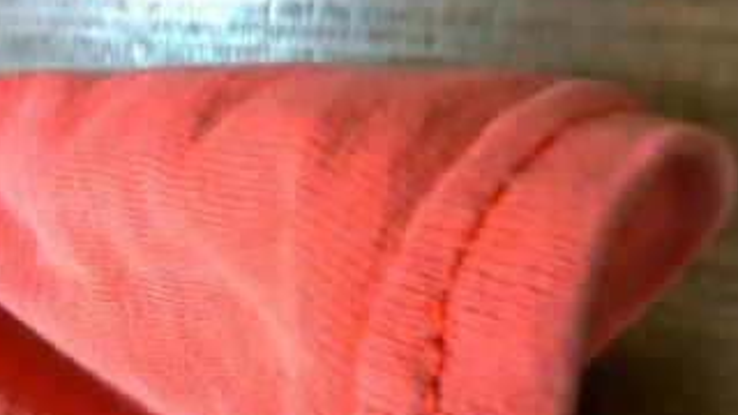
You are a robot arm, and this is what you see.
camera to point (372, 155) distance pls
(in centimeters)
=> About 7 centimeters.
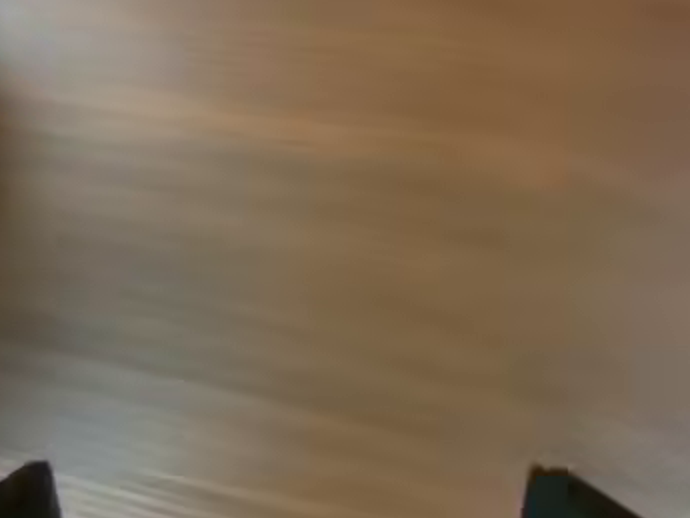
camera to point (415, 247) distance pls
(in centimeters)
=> About 21 centimeters.
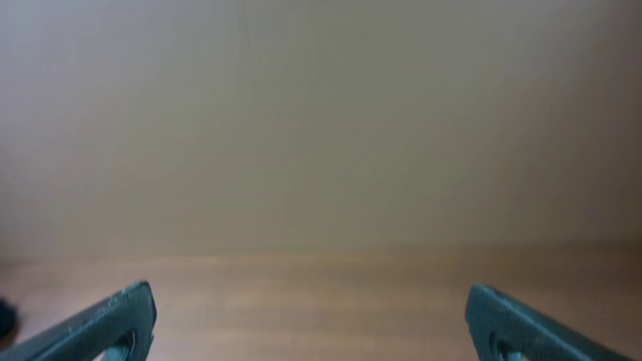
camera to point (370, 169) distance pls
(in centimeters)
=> About 61 centimeters.
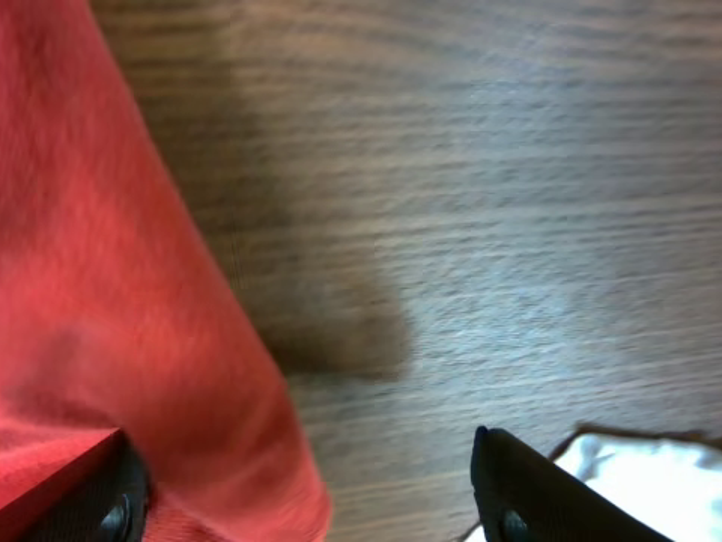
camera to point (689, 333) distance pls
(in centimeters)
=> About 13 centimeters.
